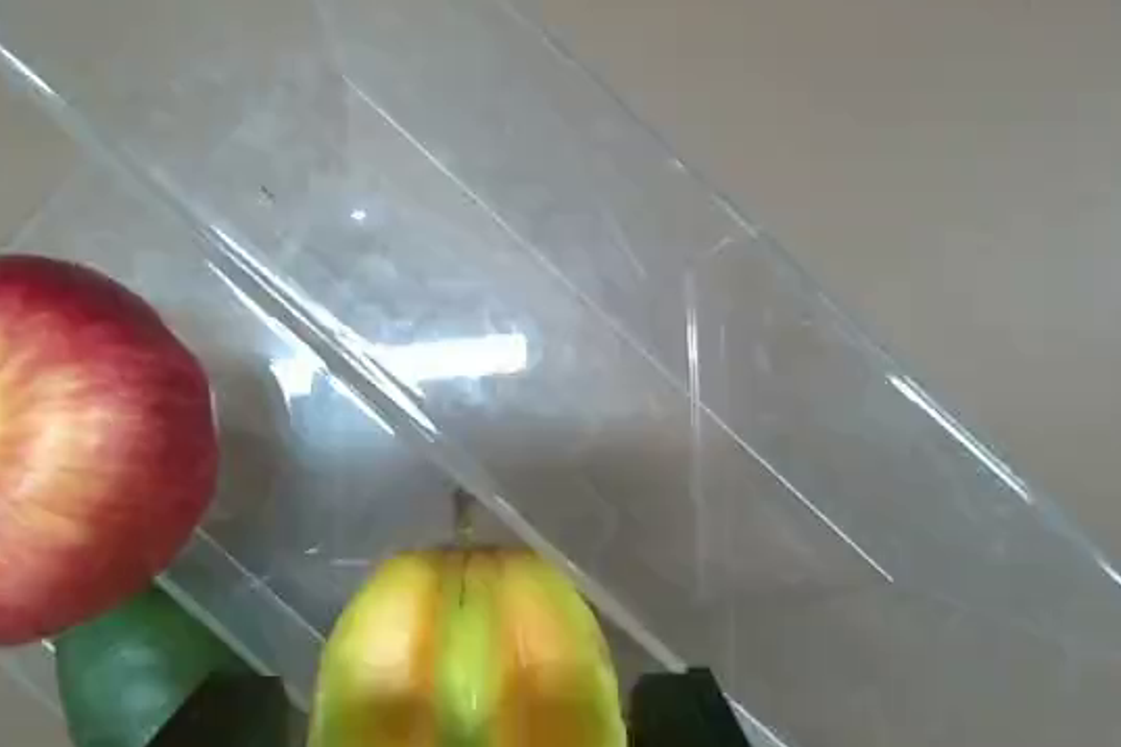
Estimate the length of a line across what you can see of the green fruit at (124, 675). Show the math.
Real span ~ 4.5 cm
Edge pixels: (67, 722), (195, 618)
Span in the image = sqrt((195 - 67)**2 + (722 - 618)**2) = 165 px
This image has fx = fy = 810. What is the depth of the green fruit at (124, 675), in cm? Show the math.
Distance from the camera = focal length * real span / span in the image = 810 * 4.5 / 165 = 22.1 cm
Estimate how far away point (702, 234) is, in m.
0.306
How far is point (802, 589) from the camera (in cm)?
31.3
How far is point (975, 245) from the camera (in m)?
0.311
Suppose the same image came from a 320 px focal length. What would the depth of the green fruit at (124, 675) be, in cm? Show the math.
Distance from the camera = focal length * real span / span in the image = 320 * 4.5 / 165 = 8.7 cm
